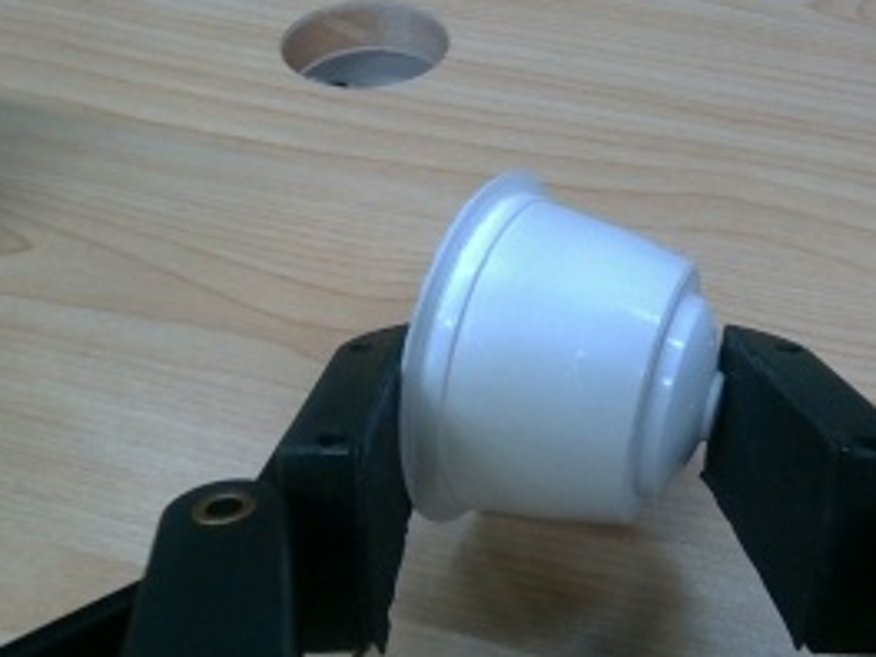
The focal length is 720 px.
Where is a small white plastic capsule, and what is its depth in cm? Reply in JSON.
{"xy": [555, 369], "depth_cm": 8.0}
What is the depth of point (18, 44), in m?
0.212
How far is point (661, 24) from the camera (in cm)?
22.8
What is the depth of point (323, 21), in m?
0.227
